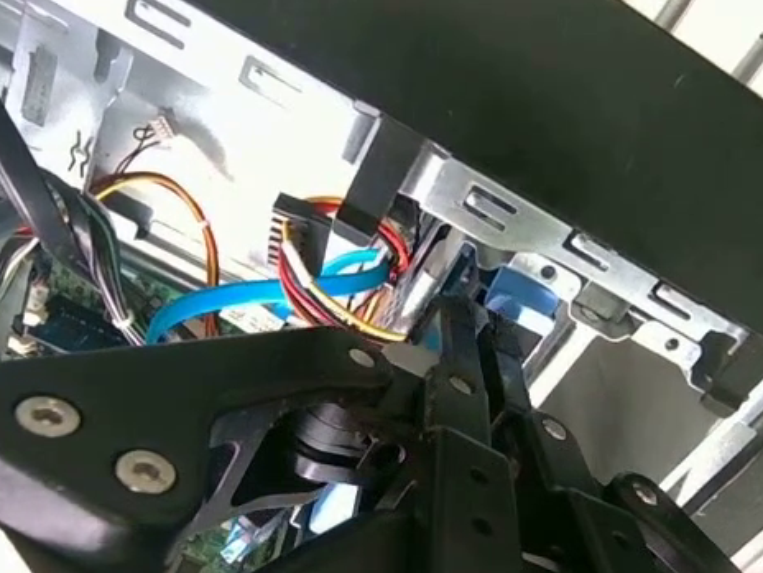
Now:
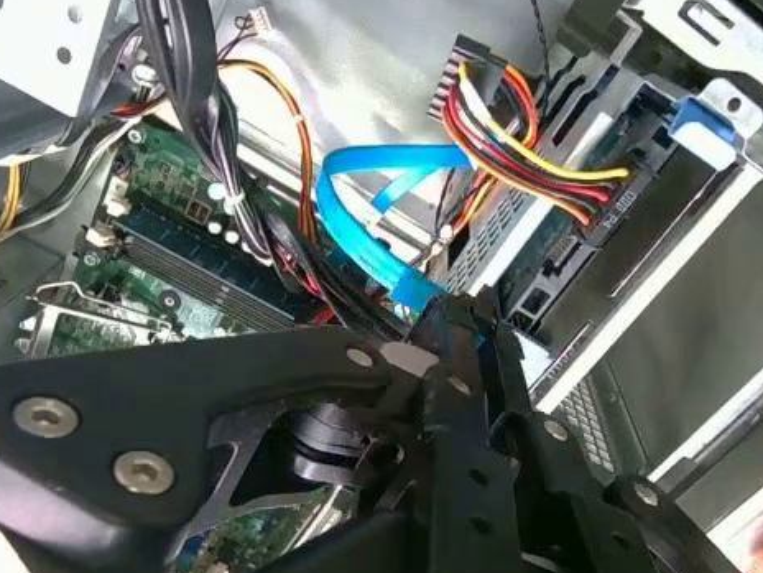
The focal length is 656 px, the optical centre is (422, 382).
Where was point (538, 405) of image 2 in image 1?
hidden
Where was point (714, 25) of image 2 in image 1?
[496, 211]
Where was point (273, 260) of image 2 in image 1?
hidden
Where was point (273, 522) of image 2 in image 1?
out of view
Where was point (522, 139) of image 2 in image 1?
[395, 261]
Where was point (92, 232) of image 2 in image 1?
[13, 340]
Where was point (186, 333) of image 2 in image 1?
hidden
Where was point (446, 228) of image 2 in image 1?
hidden
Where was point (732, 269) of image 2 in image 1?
[637, 373]
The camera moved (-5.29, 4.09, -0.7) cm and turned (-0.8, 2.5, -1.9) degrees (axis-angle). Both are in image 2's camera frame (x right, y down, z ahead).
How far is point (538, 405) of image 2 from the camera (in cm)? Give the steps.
Same point in image 1: hidden, so can't triangulate
Depth ≈ 20.9 cm
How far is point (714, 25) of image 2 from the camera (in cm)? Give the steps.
Same point in image 1: (496, 211)
Lens distortion: small
Corrected for the turn = (496, 211) rotated by (0.8, -2.5, 1.9) degrees = (473, 204)
Parallax in x = 473 - 714 = -241 px
Pixels from centre = 473 - 422 = 51 px
Depth = (focal length × move right - pixels from centre × move ahead) / parallax = (656 × (-5.29) - 51 × (-0.7)) / (-241) = (-3470.24 - (-35.7)) / (-241) = -3434.54 / (-241) = 14.3 cm
